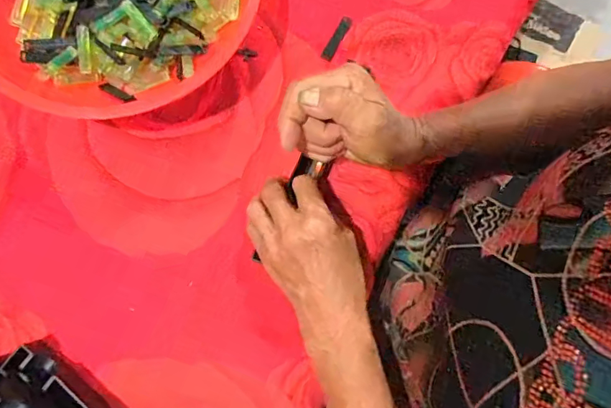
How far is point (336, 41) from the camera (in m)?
0.423
